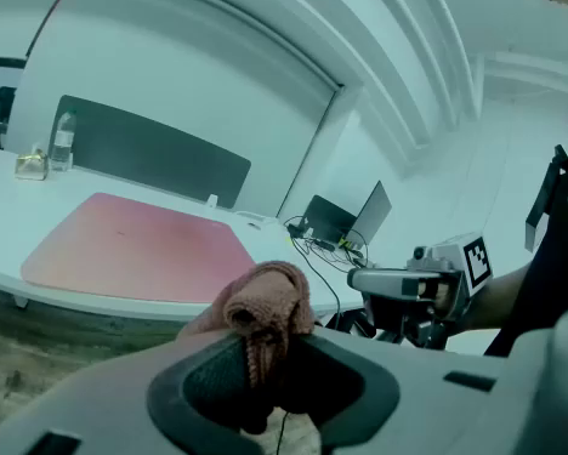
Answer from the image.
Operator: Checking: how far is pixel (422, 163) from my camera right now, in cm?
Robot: approx. 155.3 cm
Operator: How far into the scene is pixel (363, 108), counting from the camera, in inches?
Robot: approx. 42.6 in
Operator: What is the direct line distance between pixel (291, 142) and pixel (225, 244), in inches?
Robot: approx. 36.1 in
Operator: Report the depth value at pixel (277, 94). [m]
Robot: approx. 0.979 m
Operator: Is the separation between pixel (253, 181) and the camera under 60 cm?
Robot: nope
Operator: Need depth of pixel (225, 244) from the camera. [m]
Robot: approx. 0.492 m
